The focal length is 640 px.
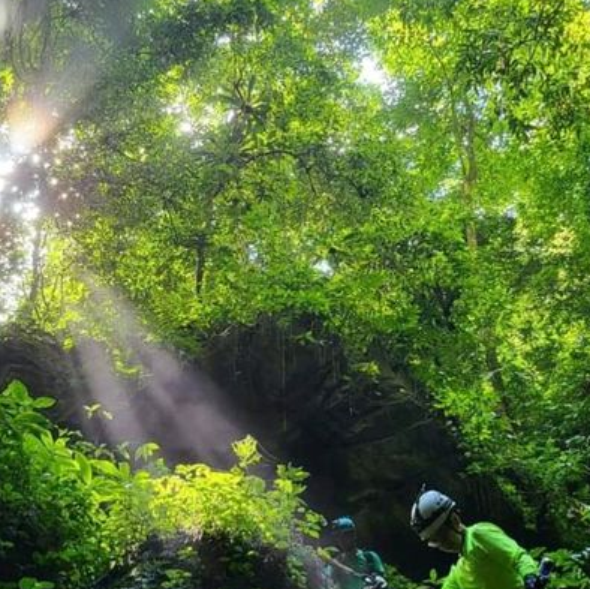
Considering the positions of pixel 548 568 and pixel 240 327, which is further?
pixel 240 327

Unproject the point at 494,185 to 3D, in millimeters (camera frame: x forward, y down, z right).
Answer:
(18203, -3059, 5501)

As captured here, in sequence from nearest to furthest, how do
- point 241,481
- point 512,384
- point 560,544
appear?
point 241,481
point 560,544
point 512,384

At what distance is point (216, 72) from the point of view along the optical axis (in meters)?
12.9

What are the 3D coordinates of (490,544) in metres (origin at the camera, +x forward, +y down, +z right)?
(5.31, 1.99, 1.54)

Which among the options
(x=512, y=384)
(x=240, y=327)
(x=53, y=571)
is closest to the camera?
(x=53, y=571)

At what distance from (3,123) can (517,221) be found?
12.8 m

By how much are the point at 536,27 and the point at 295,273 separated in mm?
6315

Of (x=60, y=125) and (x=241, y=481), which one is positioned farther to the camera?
(x=60, y=125)

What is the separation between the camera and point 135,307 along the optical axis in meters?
11.9

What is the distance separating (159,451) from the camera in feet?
33.8

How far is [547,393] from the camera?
14349 mm

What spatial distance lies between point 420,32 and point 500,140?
7484 mm

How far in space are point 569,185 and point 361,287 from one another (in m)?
4.38

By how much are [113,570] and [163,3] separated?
11.2 meters

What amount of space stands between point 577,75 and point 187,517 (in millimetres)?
7533

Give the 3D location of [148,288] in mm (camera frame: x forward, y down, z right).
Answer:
(12054, -122, -2817)

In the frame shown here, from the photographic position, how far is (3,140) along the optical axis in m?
13.6

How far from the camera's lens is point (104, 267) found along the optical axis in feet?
39.0

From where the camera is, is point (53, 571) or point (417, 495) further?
point (417, 495)

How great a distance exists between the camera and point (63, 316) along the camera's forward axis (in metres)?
12.3

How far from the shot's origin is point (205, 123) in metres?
13.1

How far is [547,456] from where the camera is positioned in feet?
35.4
